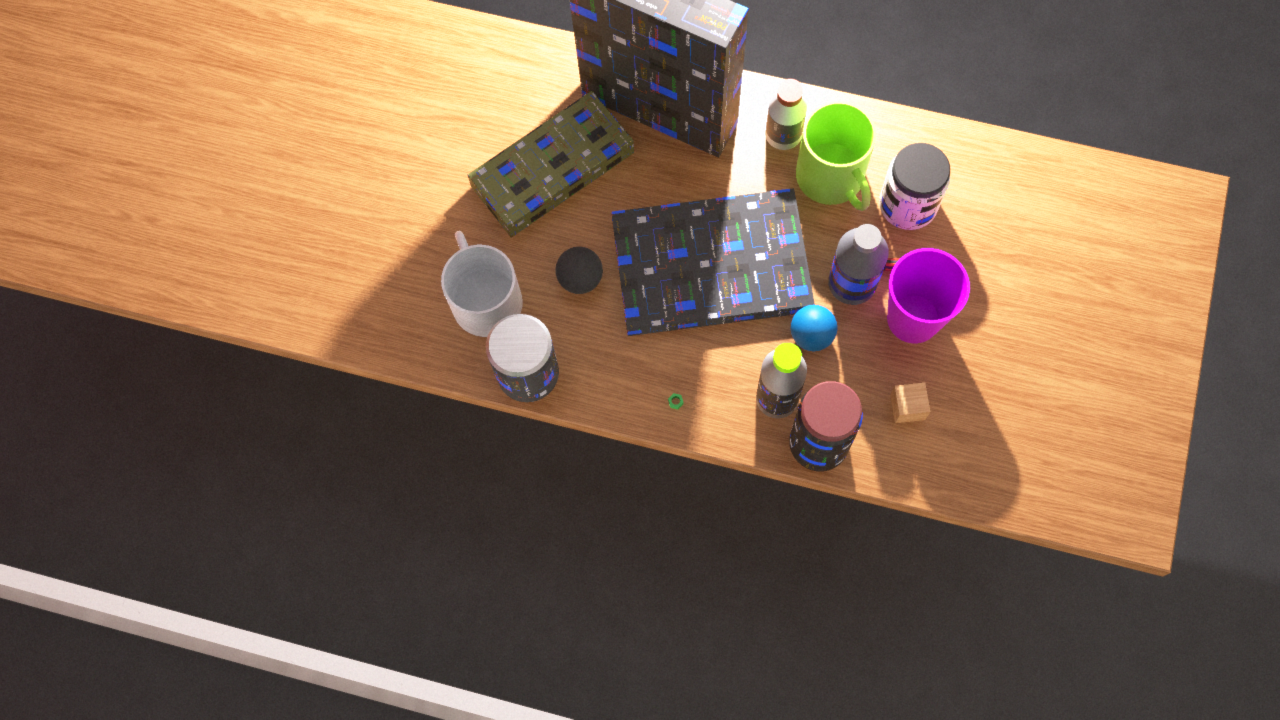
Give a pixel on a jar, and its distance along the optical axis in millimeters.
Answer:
(915, 186), 1613 millimeters

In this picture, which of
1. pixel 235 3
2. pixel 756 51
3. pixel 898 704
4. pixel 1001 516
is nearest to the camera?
pixel 1001 516

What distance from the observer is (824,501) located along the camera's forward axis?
225.2cm

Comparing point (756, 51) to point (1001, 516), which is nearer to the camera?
point (1001, 516)

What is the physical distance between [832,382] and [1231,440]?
1078 mm

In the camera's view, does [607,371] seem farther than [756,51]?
No

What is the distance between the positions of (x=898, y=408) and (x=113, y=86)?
107.1cm

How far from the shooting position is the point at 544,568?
2230mm

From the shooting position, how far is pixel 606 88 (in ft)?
5.64

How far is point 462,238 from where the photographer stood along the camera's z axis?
1.64m

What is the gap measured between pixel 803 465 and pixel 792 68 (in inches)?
43.08

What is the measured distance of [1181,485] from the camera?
5.259 feet

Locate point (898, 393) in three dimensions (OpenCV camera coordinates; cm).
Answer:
(29.7, 3.8, 160.8)

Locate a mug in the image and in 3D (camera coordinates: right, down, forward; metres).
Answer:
[836, 144], at (0.245, -0.268, 1.741)

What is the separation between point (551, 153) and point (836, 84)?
36.49 inches

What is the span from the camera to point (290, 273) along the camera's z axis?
171.0 cm

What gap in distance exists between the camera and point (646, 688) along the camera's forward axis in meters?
2.17

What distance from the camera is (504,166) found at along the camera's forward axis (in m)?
1.71

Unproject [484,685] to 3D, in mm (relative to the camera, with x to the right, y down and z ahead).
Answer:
(-242, 506, 2176)
